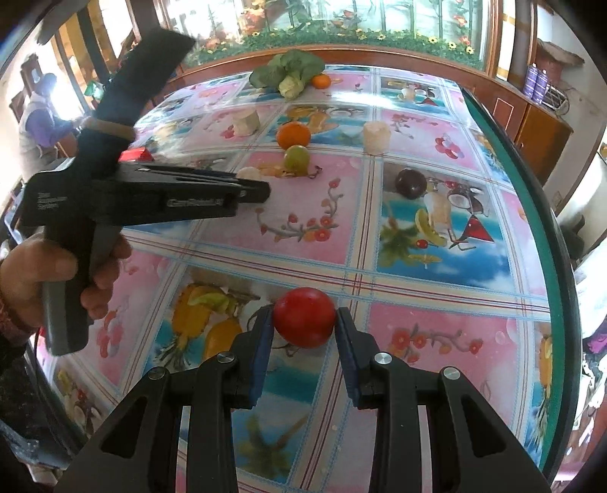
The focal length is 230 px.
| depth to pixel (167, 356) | 13.5 cm |
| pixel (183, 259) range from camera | 17.8 cm |
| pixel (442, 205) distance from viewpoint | 17.8 cm |
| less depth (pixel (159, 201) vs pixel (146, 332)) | pixel (159, 201) |
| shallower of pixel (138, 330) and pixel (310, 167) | pixel (138, 330) |
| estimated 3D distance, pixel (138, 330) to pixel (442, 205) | 27.9 cm |
